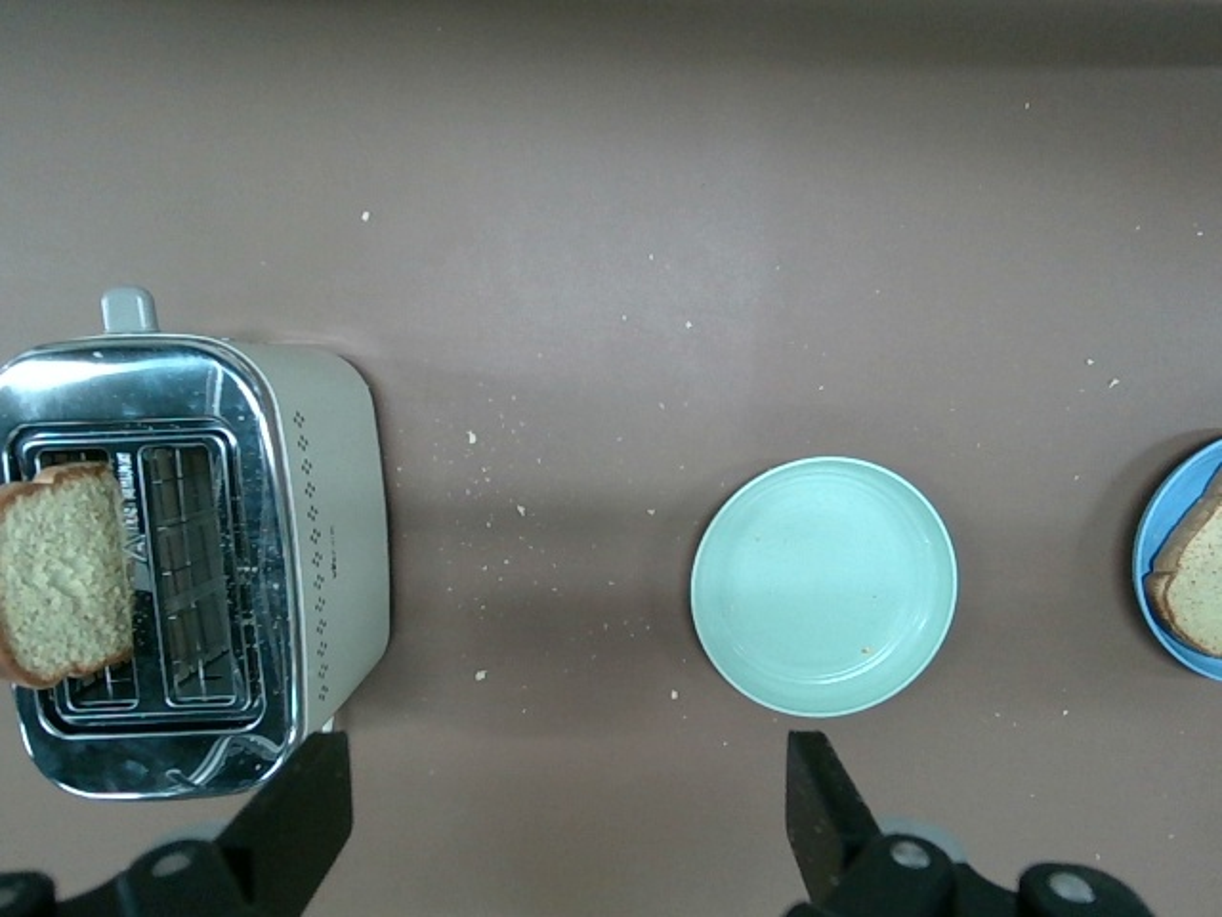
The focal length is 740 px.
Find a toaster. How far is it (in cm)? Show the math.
Pixel: (239, 447)
Edge pixels: (183, 335), (211, 794)
Size in pixels = sqrt((211 - 183)^2 + (794 - 335)^2) = 460 px
True size: about 24.4 cm
Depth = focal length * true size / size in pixels = 740 * 24.4 / 460 = 39.3 cm
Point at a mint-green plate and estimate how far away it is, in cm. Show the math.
Pixel: (825, 577)
Edge pixels: (692, 586), (955, 586)
Size in pixels = 955 - 692 = 263 px
True size: about 19.9 cm
Depth = focal length * true size / size in pixels = 740 * 19.9 / 263 = 56.0 cm
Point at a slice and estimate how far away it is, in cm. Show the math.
Pixel: (65, 583)
Edge pixels: (66, 465), (66, 675)
Size in pixels = 675 - 465 = 210 px
True size: about 10.4 cm
Depth = focal length * true size / size in pixels = 740 * 10.4 / 210 = 36.6 cm
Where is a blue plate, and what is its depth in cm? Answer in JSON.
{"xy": [1190, 478], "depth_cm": 54.9}
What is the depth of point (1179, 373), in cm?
55.2
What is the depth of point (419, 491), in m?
0.56
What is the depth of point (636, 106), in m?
0.53
